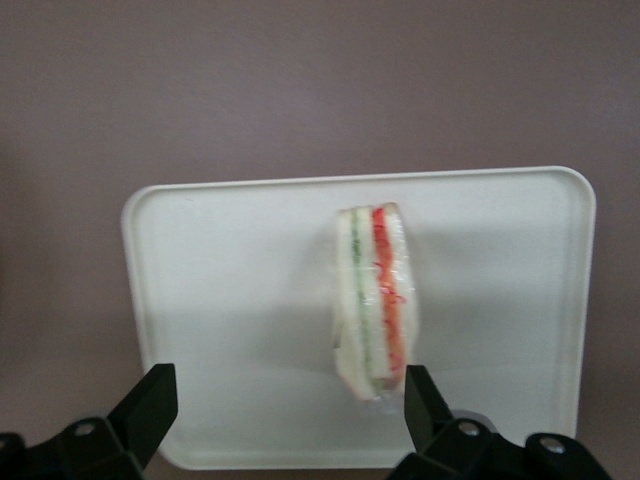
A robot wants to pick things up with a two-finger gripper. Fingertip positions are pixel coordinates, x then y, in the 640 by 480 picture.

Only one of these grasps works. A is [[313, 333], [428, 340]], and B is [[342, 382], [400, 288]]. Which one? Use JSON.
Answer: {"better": "A", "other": "slips"}

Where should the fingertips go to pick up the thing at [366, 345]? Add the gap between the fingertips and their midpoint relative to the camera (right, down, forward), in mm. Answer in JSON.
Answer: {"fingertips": [[323, 298], [427, 299]], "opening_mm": 77, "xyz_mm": [39, 40, 288]}

